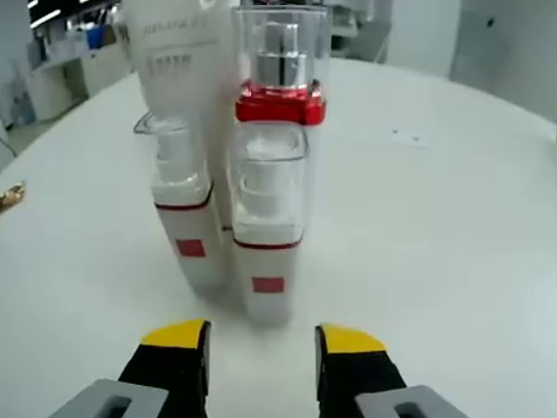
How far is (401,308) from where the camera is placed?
171mm

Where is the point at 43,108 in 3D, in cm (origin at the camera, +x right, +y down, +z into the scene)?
(-275.6, -117.2, 209.1)

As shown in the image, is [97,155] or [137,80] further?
[137,80]

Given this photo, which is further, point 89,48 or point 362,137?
point 89,48

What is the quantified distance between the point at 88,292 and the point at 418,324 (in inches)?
9.76

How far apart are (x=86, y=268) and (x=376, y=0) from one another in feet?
10.525

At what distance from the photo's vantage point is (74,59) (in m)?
1.885

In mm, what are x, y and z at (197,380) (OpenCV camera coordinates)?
(-23, 50, 63)

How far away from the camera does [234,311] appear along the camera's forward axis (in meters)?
0.168

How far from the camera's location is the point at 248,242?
106 mm

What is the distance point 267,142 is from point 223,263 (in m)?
0.090

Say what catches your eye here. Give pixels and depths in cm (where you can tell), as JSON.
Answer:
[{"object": "red-collared clear-topped bottle", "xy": [279, 66]}, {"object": "white round table", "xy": [449, 226], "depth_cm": 23.0}, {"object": "tall white squeeze tube", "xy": [178, 36], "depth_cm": 9.4}]

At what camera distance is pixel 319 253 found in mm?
207

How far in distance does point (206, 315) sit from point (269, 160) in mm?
123

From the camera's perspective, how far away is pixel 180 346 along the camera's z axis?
0.079 meters

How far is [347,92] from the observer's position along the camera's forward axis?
0.507 m

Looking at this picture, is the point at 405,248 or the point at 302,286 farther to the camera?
the point at 405,248

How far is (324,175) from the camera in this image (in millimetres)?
283
